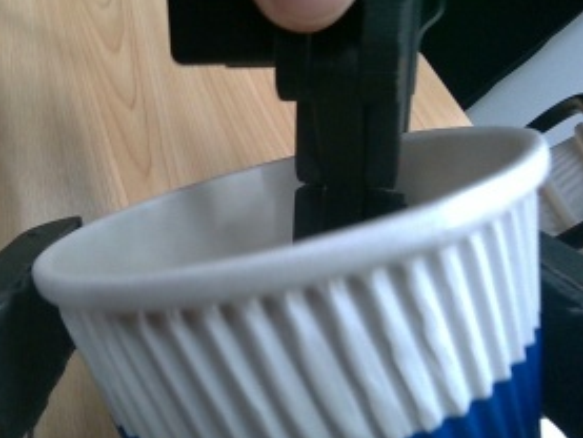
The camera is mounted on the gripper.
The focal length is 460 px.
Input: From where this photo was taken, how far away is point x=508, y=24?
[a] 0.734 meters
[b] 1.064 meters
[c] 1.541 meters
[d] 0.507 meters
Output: [c]
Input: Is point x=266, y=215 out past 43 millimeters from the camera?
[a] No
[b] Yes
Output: [b]
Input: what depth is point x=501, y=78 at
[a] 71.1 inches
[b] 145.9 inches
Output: [a]
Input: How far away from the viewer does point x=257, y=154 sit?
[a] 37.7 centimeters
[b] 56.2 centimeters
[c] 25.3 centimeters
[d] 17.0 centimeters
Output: [c]
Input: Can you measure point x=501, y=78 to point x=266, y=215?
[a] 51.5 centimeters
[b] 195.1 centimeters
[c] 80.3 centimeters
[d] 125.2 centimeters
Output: [b]
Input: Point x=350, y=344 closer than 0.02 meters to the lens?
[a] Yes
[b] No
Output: [b]
